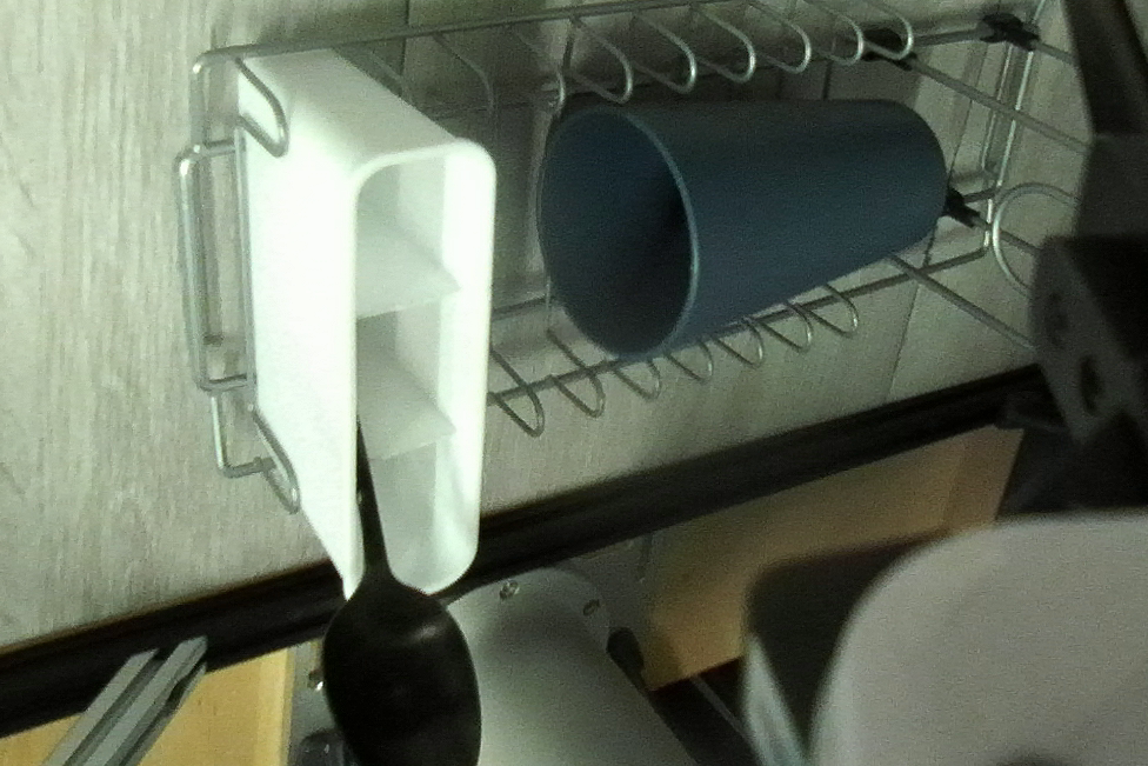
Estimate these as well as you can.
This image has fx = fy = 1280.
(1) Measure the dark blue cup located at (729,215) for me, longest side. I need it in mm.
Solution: 157 mm.
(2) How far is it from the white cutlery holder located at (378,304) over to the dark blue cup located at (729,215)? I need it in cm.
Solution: 12.5 cm.
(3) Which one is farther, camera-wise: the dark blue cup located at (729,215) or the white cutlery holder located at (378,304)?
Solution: The dark blue cup.
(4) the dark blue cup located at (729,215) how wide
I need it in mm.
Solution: 79 mm.
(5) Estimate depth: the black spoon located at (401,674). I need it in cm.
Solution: 34.6 cm.
